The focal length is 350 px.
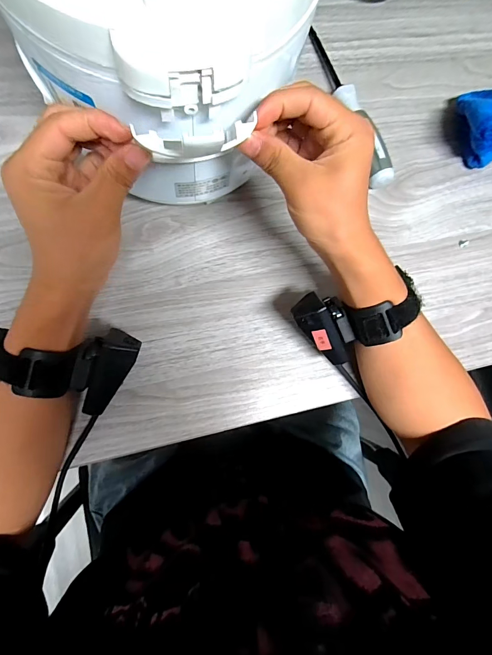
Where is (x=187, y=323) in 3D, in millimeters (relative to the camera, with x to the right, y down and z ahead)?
(-58, -4, 347)

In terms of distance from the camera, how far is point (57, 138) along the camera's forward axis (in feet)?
0.652

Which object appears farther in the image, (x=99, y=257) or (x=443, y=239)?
(x=443, y=239)

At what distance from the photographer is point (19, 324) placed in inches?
9.16

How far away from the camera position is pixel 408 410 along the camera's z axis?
30.5 centimetres

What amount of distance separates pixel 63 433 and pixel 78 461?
0.051m

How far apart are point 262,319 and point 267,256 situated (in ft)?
0.221

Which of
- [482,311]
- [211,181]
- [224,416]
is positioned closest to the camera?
[211,181]

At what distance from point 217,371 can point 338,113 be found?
23.5 cm

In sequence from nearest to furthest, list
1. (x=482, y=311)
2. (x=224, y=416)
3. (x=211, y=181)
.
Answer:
(x=211, y=181) → (x=224, y=416) → (x=482, y=311)

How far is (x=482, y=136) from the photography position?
0.352m

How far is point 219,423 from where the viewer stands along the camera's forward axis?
339 mm

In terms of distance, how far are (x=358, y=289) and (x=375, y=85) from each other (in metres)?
0.292

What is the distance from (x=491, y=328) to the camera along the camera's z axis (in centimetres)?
38.6

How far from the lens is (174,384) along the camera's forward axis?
339mm

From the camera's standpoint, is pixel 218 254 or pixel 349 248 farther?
pixel 218 254

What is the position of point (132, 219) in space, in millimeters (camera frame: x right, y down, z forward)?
(-115, -108, 351)

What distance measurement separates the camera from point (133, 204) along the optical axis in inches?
13.99

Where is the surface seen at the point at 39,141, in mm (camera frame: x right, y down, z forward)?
(-117, -106, 198)

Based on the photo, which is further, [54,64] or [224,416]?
[224,416]

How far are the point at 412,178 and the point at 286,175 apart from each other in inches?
9.69

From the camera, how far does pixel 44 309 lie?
23.0 cm

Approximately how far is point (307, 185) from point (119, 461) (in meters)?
0.439
